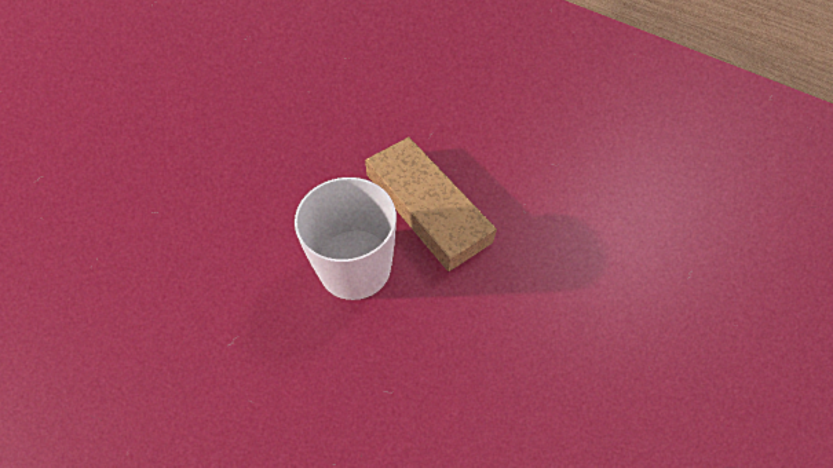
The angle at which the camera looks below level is 58 degrees.
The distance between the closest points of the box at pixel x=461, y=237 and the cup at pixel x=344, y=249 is 0.02 m.
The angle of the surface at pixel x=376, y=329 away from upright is 90 degrees.
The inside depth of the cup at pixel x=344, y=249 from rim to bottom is 0.05 m.
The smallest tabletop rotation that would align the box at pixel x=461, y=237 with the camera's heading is 37 degrees.
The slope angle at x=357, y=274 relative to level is 86 degrees.
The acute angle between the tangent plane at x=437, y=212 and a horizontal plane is 0 degrees.
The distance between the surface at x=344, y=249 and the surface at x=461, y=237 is 0.07 m.
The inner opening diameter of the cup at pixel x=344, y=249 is 0.05 m.
